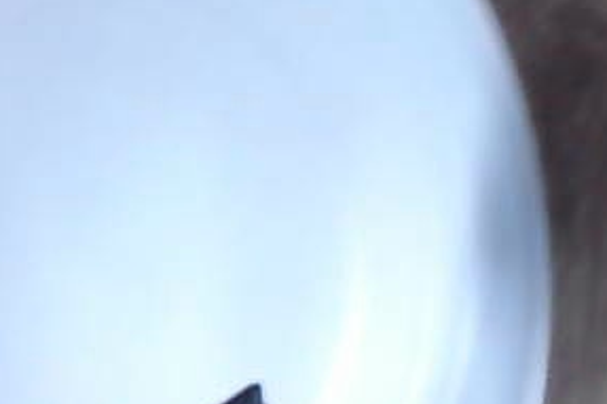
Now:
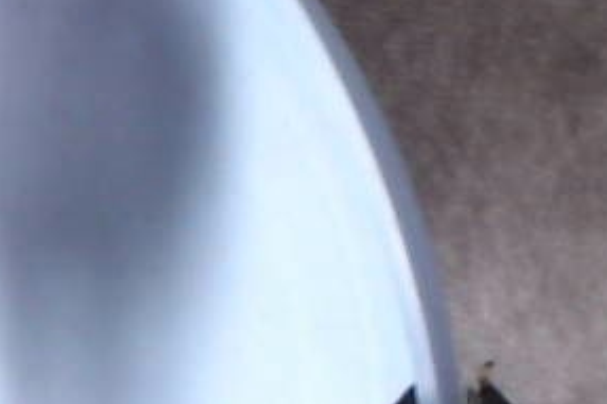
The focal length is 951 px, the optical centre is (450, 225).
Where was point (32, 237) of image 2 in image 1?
out of view
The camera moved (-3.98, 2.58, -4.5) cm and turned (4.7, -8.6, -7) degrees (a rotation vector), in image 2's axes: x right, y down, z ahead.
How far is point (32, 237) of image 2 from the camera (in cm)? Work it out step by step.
In image 1: out of view, so can't triangulate
Estimated depth ≈ 20.5 cm
